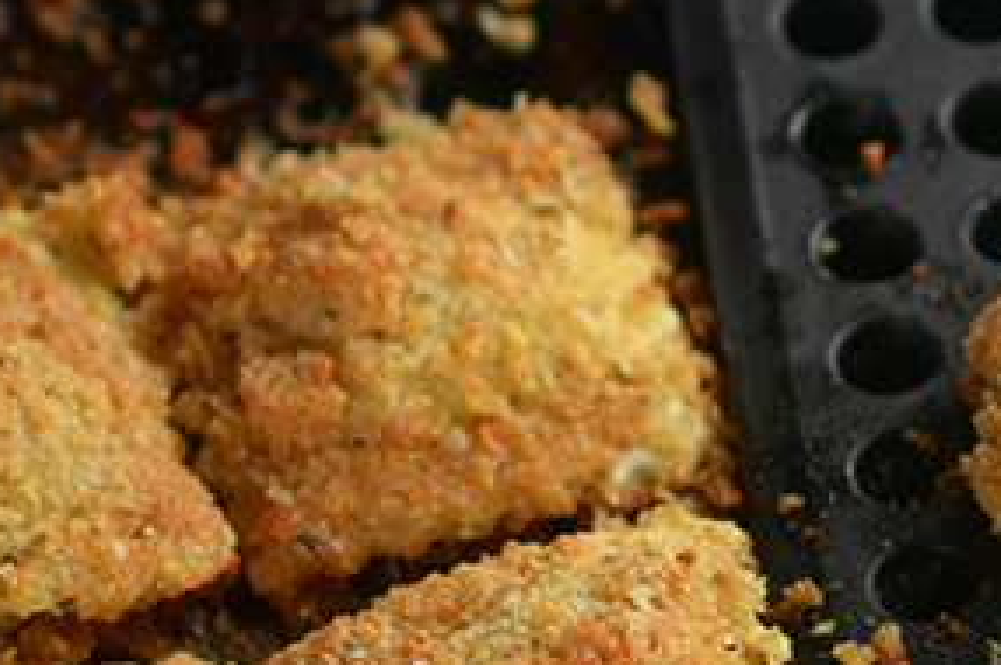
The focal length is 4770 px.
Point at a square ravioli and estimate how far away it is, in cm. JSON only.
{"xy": [414, 337], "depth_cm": 41.7}
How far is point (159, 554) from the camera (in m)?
0.41
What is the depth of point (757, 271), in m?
0.42
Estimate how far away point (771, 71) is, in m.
0.43
